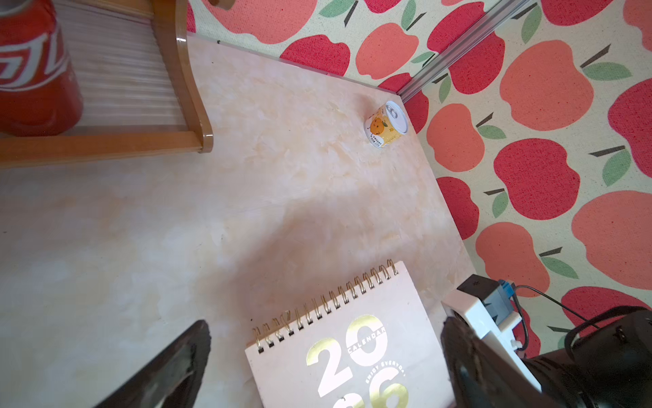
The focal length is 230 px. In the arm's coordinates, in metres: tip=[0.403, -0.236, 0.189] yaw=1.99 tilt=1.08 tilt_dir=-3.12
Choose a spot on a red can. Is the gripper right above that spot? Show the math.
Red can: pixel (57, 106)
Where the gripper would land: (216, 328)
Error right in the image ~ -0.153 m
Error up in the image ~ 0.139 m
Image right, in the arm's axes = (cos(yaw), sin(yaw)) = (cos(1.99), sin(1.99)) = (-0.407, 0.913)
Image up, in the arm's axes = (-sin(yaw), cos(yaw)) = (-0.913, -0.407)
Move = error right * image right + error up * image up = -0.153 * (-0.407, 0.913) + 0.139 * (-0.913, -0.407) = (-0.065, -0.196) m
Goal = tip + move = (0.403, -0.236) + (-0.065, -0.196) = (0.338, -0.432) m
Distance to move = sqrt((-0.065)**2 + (-0.196)**2) = 0.206 m
Lined up (within 0.02 m)? 0.206 >= 0.02, so no
